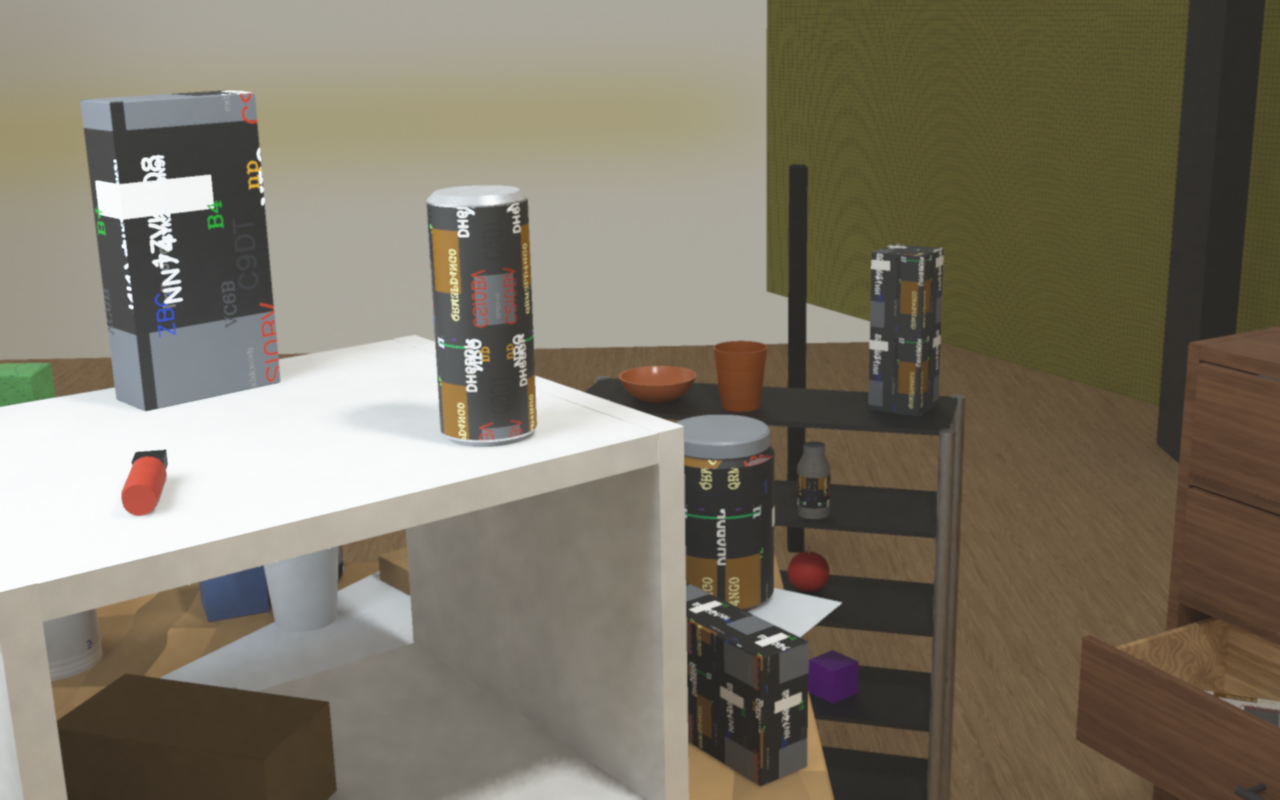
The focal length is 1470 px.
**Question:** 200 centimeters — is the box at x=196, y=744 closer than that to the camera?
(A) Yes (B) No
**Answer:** A

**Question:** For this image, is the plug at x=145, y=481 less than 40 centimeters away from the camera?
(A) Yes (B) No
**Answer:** B

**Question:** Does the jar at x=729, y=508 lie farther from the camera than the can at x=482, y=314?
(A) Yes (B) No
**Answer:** A

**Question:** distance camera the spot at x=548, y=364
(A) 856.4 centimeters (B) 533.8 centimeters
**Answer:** B

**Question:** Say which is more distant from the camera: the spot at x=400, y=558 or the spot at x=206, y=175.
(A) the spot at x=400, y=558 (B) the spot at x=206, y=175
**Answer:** A

